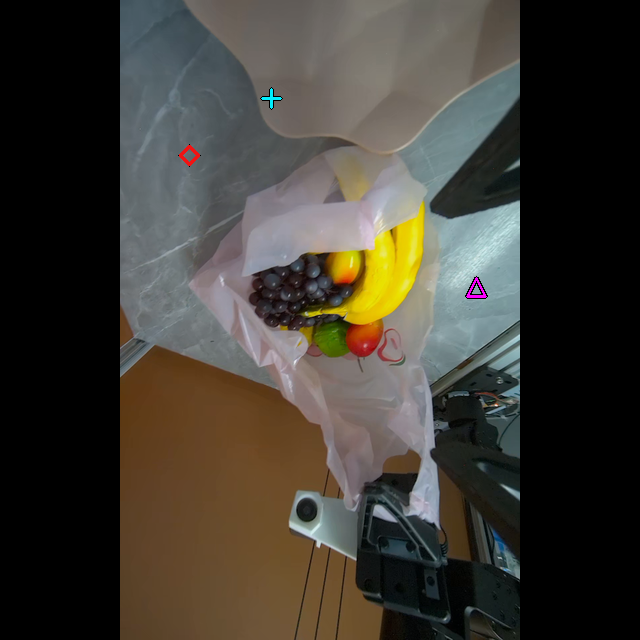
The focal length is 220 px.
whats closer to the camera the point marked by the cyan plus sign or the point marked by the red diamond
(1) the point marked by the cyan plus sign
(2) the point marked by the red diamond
1
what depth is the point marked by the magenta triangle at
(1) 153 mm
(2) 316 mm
2
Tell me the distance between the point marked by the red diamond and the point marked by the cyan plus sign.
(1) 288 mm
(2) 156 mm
2
